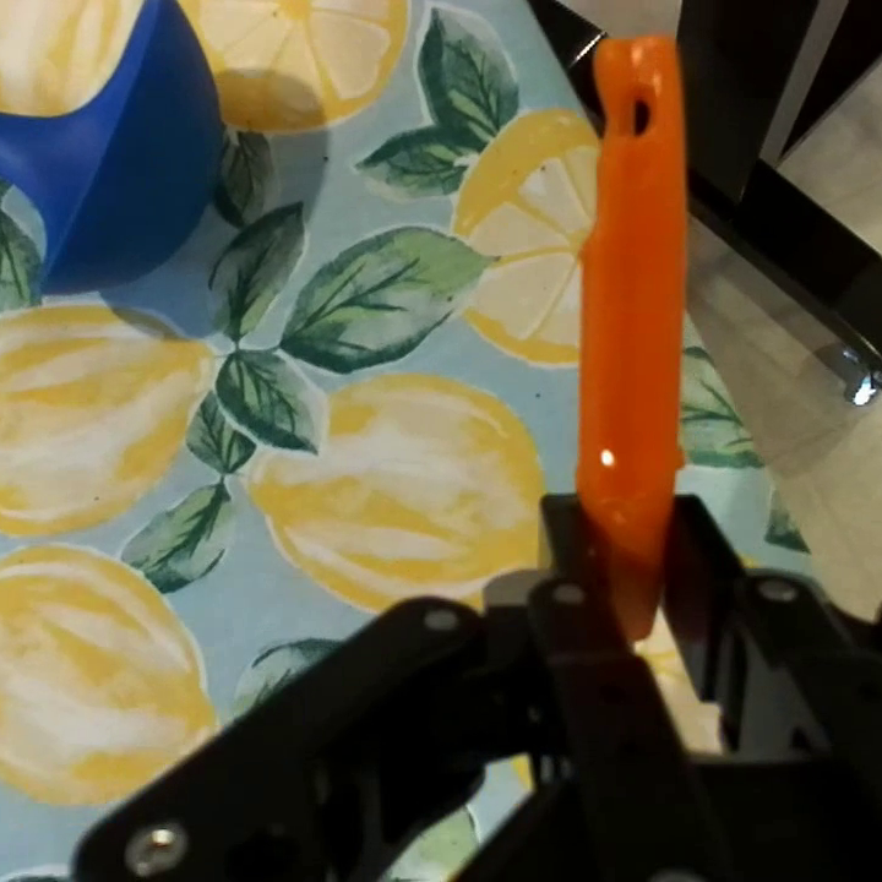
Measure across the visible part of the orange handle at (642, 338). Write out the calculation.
True size ≈ 1.7 cm
Edge pixels: (582, 337), (681, 339)
Size in the image = √((681 − 582)² + (339 − 337)²) = 99 px
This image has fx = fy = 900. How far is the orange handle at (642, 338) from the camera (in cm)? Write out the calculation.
Depth = focal length × true size / size in the image = 900 × 1.7 / 99 = 15.5 cm
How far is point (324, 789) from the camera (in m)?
0.093
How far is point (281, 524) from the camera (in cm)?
25.3
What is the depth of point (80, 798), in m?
0.248
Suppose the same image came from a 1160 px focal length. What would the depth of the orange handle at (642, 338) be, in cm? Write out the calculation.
Depth = focal length × true size / size in the image = 1160 × 1.7 / 99 = 19.9 cm
